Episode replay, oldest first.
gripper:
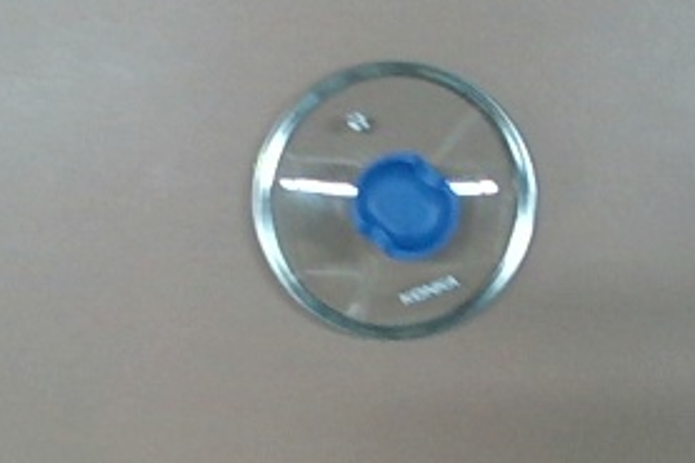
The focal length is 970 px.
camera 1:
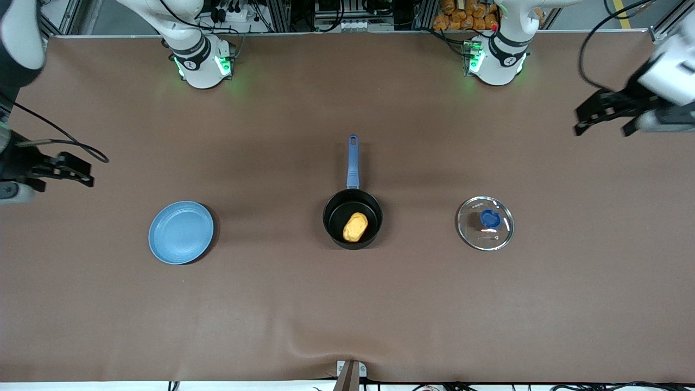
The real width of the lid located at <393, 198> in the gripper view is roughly 17.6 cm.
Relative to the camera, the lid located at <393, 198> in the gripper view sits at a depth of 55.0 cm.
